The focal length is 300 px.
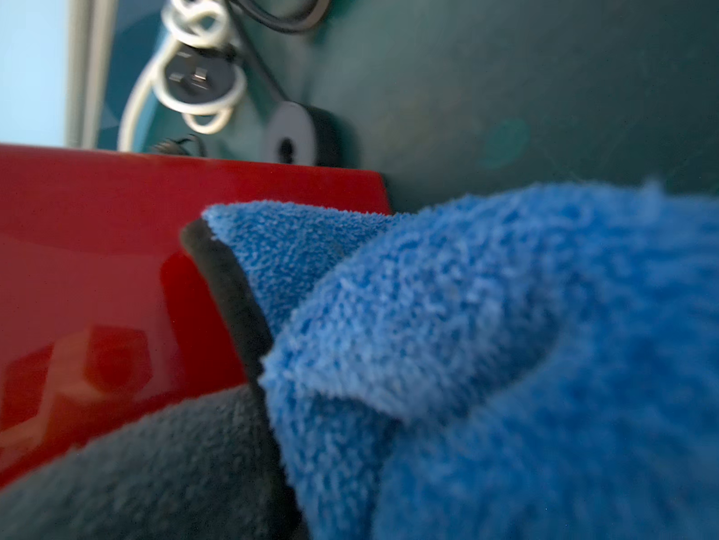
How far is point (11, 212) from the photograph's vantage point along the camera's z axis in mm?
78

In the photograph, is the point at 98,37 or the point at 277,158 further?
the point at 98,37

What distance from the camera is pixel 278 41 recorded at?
0.194 m

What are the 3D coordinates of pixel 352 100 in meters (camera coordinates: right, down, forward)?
(-0.003, -0.083, 0.156)

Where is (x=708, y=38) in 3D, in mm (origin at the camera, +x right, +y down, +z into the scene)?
(89, -55, 72)

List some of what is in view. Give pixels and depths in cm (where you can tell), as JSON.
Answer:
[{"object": "blue cloth", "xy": [546, 351]}, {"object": "glossy red machine", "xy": [79, 262], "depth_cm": 8.1}]

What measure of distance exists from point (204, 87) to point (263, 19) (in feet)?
0.252

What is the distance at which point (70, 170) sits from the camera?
0.287 ft

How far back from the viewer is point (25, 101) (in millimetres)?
422

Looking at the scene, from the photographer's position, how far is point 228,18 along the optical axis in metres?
0.211

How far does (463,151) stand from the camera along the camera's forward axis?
0.119m

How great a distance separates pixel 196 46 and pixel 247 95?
0.167 feet

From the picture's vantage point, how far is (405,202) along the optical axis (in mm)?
140

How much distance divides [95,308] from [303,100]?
15.2cm

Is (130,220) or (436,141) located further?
(436,141)

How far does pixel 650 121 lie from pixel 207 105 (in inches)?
10.29

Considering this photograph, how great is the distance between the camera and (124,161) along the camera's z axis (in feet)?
0.313

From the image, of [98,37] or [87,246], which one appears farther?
[98,37]
